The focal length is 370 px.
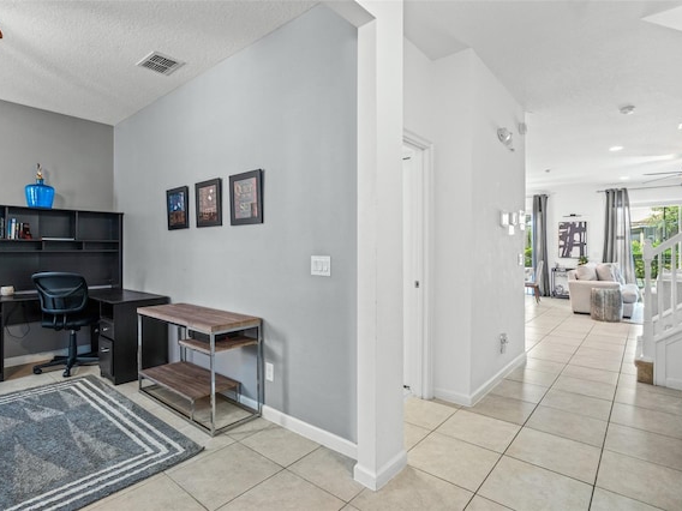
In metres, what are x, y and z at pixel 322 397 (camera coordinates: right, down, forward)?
(-0.12, 0.91, 2.38)

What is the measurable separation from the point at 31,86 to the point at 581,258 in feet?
33.4

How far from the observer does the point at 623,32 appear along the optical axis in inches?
104

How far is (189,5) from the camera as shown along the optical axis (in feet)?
8.02

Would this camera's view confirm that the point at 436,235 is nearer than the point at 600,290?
Yes

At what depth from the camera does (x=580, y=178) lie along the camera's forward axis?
27.0 ft

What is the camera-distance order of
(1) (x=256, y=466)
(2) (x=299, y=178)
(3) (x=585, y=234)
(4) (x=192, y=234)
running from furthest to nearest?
(3) (x=585, y=234)
(4) (x=192, y=234)
(2) (x=299, y=178)
(1) (x=256, y=466)

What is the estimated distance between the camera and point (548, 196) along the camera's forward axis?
31.3 feet

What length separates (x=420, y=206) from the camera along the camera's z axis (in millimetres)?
3077

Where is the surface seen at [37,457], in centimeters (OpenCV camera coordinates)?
(-180, 120, 225)

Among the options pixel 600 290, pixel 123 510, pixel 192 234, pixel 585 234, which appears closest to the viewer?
pixel 123 510

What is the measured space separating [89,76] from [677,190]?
10.8 meters

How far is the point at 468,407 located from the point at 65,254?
4.71m

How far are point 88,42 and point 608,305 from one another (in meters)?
7.67

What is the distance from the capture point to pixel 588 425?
8.47 ft

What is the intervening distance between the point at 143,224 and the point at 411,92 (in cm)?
327

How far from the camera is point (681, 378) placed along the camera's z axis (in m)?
3.20

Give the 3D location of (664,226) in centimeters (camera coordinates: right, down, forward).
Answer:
(749, -68, 841)

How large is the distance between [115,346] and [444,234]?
3.12m

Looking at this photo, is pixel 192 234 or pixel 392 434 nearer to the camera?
pixel 392 434

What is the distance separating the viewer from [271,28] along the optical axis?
8.79 ft

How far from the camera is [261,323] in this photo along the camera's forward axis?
109 inches

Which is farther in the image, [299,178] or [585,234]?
[585,234]
